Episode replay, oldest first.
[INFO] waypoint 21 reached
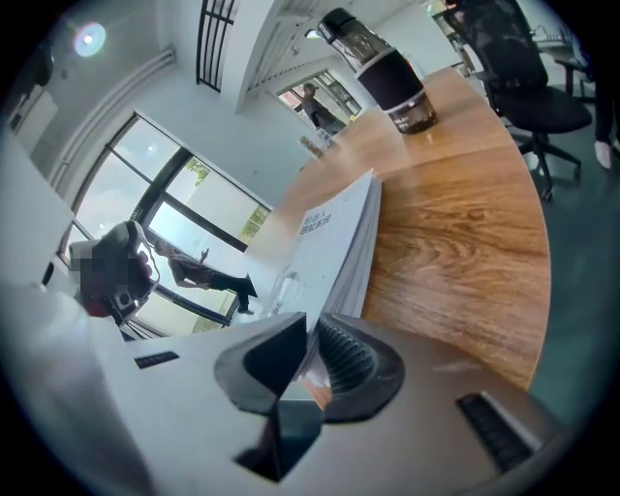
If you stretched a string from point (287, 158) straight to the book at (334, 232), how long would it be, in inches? 131.0 in
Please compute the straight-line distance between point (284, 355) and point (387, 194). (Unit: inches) 8.4 in
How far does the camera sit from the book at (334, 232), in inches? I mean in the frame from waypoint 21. 7.7 in
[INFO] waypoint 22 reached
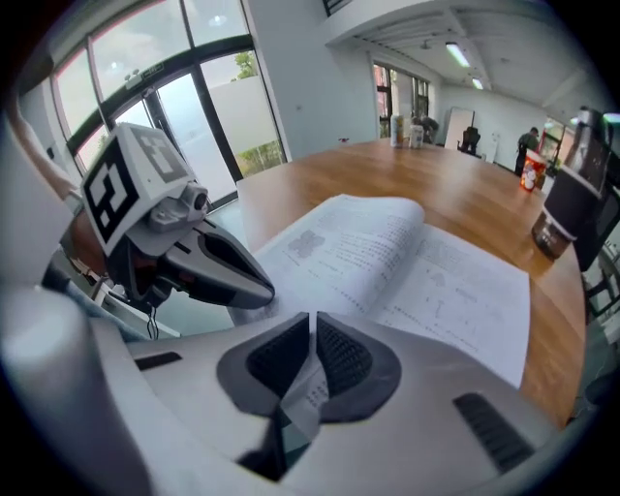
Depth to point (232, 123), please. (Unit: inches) 73.7 in
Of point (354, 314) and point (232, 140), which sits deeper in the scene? point (232, 140)
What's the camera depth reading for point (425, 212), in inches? 8.3 in
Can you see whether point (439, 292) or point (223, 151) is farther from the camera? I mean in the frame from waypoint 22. point (223, 151)
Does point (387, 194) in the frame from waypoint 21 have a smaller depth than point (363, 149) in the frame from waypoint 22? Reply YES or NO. YES
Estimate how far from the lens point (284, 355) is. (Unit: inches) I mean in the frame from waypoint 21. 3.0 in
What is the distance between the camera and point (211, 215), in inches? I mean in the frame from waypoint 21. 100.5 in
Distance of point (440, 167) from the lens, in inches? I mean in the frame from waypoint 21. 5.2 in
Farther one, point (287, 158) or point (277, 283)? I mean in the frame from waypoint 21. point (287, 158)
